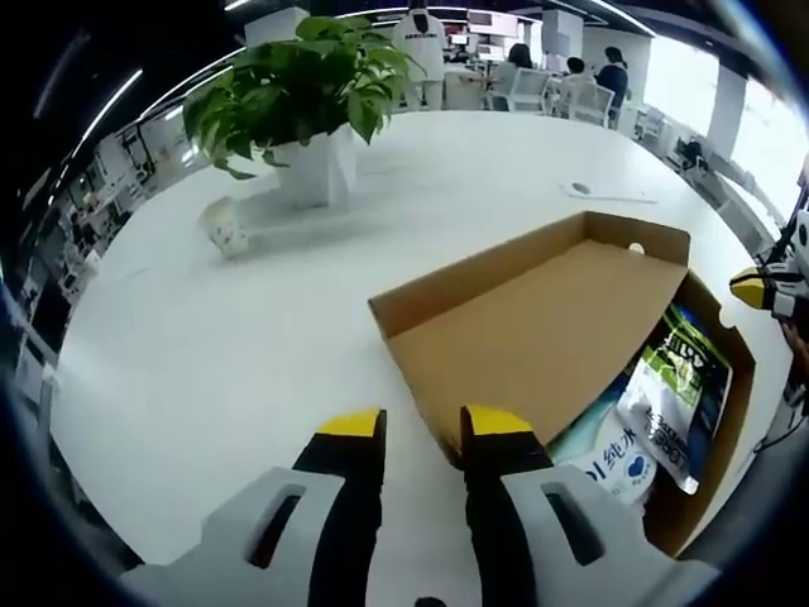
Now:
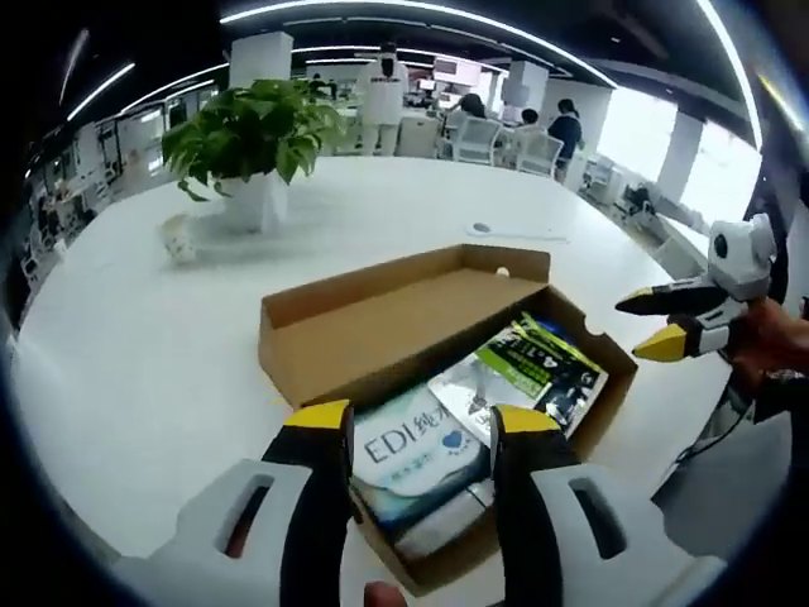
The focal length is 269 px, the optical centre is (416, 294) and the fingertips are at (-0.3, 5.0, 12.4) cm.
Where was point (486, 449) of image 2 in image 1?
[662, 471]
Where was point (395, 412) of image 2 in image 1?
[580, 449]
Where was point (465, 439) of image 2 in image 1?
[646, 464]
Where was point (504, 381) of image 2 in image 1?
[670, 389]
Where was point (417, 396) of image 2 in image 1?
[603, 425]
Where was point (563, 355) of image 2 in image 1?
[706, 354]
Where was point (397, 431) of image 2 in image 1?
[588, 472]
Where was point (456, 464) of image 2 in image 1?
[637, 493]
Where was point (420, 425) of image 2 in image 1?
[609, 459]
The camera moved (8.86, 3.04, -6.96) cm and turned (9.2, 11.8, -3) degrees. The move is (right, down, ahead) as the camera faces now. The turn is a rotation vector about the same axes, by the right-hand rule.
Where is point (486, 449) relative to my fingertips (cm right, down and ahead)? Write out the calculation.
In image 1: (662, 471)
Lens distortion: too large to triangulate
Estimated depth ≈ 17.3 cm
Right of the camera ≈ 5.3 cm
Down from the camera ≈ 11.6 cm
From the fingertips = (right, down, depth) − fingertips = (5.3, 11.6, 17.3) − (-0.3, 5.0, 12.4) = (5.6, 6.6, 4.9) cm
Between the fingers? no
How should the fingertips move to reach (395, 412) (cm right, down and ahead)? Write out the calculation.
In image 1: (580, 449)
Lens distortion: too large to triangulate
Estimated depth ≈ 19.3 cm
Right of the camera ≈ -1.6 cm
Down from the camera ≈ 9.1 cm
From the fingertips = (right, down, depth) − fingertips = (-1.6, 9.1, 19.3) − (-0.3, 5.0, 12.4) = (-1.3, 4.1, 6.9) cm
Between the fingers? no
